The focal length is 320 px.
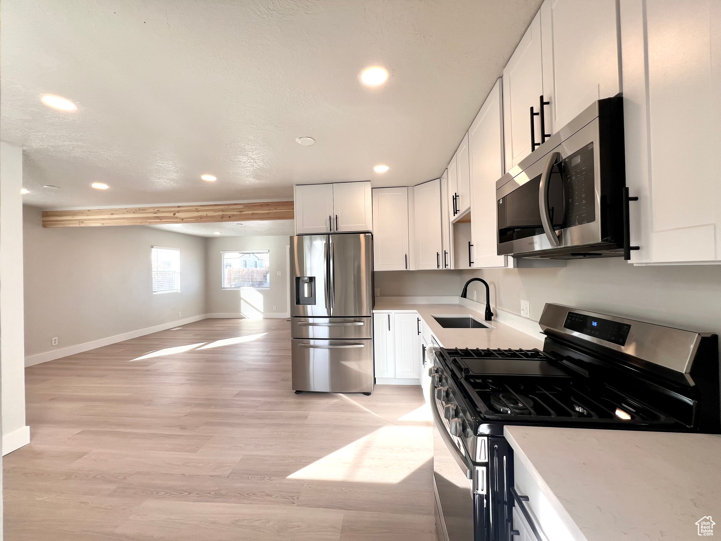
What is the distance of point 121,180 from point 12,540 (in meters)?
3.05

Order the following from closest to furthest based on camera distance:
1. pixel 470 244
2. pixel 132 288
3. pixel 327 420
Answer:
pixel 470 244, pixel 327 420, pixel 132 288

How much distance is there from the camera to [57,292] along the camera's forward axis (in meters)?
5.04

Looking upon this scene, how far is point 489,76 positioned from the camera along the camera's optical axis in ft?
5.46

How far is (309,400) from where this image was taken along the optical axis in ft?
10.8

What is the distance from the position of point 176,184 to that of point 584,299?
3.91 meters

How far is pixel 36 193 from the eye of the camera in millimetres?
3906

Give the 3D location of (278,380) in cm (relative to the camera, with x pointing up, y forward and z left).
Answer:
(-137, 391, 102)

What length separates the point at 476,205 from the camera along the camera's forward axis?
2.05 m

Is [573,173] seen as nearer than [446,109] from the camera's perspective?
Yes

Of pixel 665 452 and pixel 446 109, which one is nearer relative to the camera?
pixel 665 452

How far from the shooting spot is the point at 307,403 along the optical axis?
10.5 ft

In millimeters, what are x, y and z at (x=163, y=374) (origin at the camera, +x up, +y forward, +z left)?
(-1383, 4207, 2628)

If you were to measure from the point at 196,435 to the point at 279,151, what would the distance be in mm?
2453

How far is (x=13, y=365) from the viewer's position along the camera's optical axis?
8.05ft

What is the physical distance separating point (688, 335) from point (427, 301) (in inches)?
126

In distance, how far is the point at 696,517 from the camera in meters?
0.56

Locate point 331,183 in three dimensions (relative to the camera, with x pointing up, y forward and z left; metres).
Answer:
(1.00, 3.62, 0.34)

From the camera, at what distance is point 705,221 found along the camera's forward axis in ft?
2.09

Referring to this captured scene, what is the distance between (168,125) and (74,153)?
3.90ft

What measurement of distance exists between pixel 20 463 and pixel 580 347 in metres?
3.65

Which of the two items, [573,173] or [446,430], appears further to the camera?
[446,430]

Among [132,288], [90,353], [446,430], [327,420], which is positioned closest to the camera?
[446,430]
